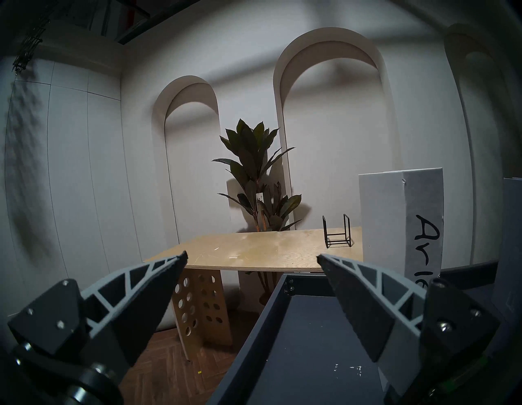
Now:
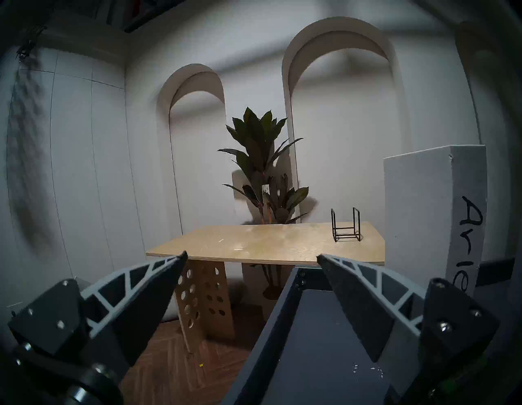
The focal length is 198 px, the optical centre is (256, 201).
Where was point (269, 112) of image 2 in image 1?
[261, 123]
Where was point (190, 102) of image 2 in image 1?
[185, 113]
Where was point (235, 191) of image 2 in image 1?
[230, 199]
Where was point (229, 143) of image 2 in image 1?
[223, 153]
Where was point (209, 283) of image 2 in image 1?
[205, 291]
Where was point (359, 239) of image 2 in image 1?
[350, 245]
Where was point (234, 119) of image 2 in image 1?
[228, 131]
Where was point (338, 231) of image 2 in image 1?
[329, 237]
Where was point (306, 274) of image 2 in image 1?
[295, 281]
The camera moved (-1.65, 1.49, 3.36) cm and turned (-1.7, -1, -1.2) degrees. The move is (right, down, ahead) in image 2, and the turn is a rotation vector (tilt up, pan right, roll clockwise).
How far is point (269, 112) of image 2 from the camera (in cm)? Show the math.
In image 1: (261, 123)
Lens distortion: small
Corrected for the turn = (261, 123) rotated by (1.7, 1, 1.2) degrees = (266, 116)
Parallax in y = 116 - 112 = 4 px, too small to triangulate
Depth: about 117.1 cm
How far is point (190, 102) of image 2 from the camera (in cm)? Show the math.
In image 1: (185, 113)
Lens distortion: small
Corrected for the turn = (185, 113) rotated by (1.7, 1, 1.2) degrees = (190, 105)
Parallax in y = 105 - 102 = 3 px, too small to triangulate
Depth: about 189.2 cm
